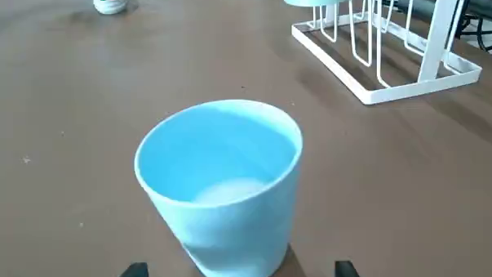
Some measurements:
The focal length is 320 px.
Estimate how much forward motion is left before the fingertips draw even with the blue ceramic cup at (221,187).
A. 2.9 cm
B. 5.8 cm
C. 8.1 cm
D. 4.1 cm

D

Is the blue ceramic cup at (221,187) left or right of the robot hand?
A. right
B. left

B

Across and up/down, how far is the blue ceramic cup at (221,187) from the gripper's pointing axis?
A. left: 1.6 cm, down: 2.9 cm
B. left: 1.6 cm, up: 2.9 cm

B

